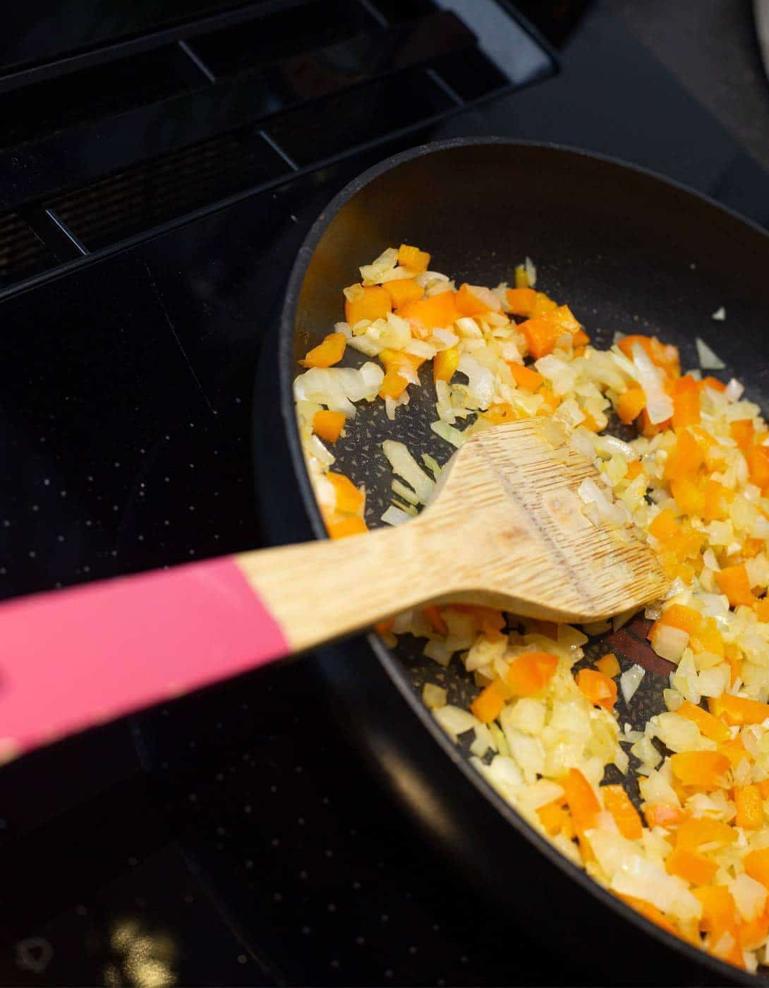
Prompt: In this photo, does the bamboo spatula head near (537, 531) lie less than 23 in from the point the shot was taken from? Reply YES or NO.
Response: YES

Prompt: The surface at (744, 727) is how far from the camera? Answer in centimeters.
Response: 39.5 cm

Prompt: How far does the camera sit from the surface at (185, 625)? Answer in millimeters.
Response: 270 mm

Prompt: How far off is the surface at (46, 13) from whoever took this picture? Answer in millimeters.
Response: 417 mm

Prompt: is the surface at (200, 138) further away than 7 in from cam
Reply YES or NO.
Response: YES

